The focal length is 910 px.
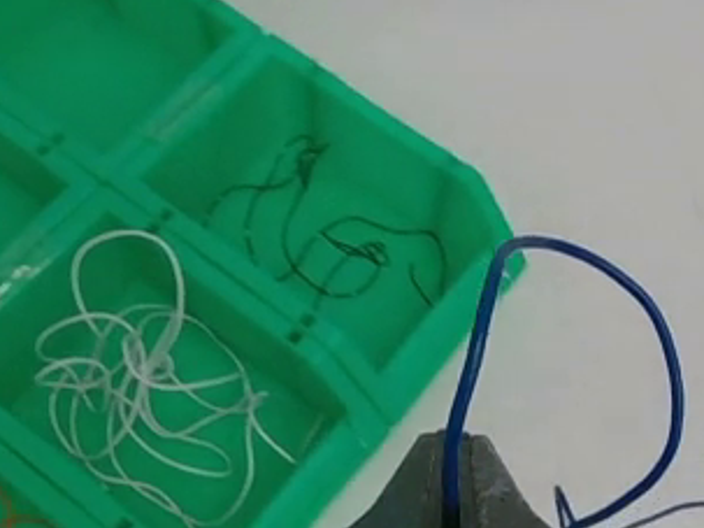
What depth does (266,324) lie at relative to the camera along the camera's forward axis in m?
0.431

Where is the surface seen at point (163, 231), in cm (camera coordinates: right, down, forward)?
(-8.9, -1.5, 45.3)

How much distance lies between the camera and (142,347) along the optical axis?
1.534 feet

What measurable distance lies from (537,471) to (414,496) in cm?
38.5

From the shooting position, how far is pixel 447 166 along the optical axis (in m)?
0.470

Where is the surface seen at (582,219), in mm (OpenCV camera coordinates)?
(139, -27, 541)

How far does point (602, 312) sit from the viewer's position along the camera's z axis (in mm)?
514

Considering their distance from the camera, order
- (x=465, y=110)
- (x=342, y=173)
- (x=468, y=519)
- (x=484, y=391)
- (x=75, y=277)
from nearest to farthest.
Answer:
(x=468, y=519) → (x=75, y=277) → (x=484, y=391) → (x=342, y=173) → (x=465, y=110)

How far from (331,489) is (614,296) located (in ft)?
0.660

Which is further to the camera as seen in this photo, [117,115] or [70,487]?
[117,115]

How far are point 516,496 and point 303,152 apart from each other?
0.445 meters

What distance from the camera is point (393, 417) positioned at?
45.5 centimetres

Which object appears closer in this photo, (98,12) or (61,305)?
(61,305)

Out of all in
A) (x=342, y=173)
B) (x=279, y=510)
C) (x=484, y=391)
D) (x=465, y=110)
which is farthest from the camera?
(x=465, y=110)

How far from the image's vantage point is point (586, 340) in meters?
0.507

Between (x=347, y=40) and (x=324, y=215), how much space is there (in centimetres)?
13.2

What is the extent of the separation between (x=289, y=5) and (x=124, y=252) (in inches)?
9.01

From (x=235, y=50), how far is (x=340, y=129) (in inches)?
2.65

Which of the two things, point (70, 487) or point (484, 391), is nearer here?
point (70, 487)

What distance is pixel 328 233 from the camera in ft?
1.748

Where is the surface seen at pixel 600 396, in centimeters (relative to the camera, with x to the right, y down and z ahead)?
(13.8, 7.3, 49.2)

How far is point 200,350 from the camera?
50.0 centimetres

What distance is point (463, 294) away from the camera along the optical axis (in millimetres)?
476
